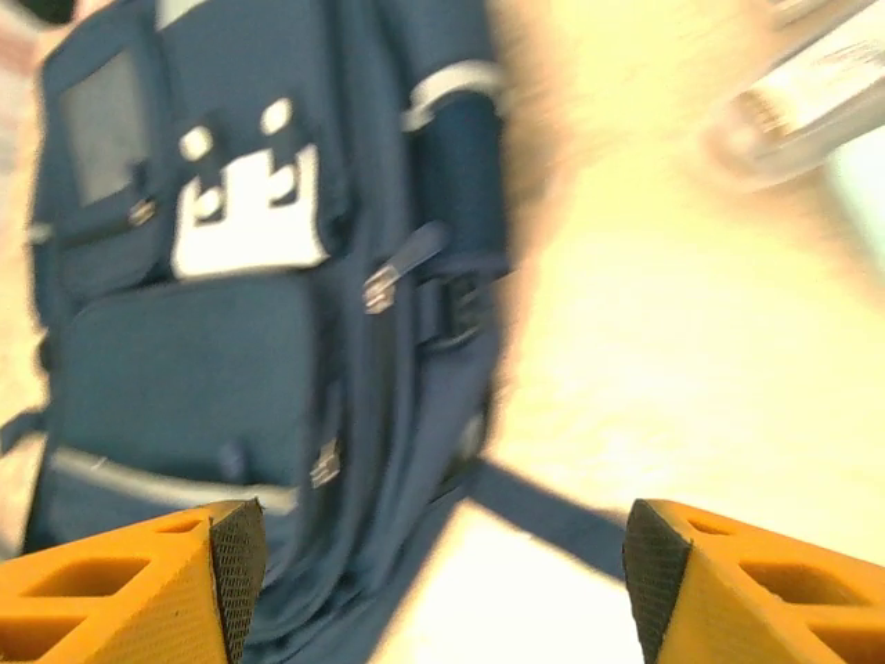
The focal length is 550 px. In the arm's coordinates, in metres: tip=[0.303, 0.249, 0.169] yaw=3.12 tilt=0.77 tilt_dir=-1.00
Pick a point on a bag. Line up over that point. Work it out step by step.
Bag: at (268, 228)
Going straight down, the gripper lands at: (623, 457)
Error right in the picture ≈ -0.158 m
Error up in the picture ≈ 0.111 m
Picture right, in the arm's axes = (cos(yaw), sin(yaw)) = (cos(3.12), sin(3.12)) = (-1.000, 0.022)
Picture up, in the arm's axes = (-sin(yaw), cos(yaw)) = (-0.022, -1.000)
Move = error right * picture right + error up * picture up = -0.158 * (-1.000, 0.022) + 0.111 * (-0.022, -1.000) = (0.156, -0.114) m
Goal = tip + move = (0.303, 0.249) + (0.156, -0.114) = (0.459, 0.135) m
Length of the move = sqrt(0.156^2 + (-0.114)^2) = 0.193 m
Lined up to begin with (within 0.02 m)? 0.193 >= 0.02, so no
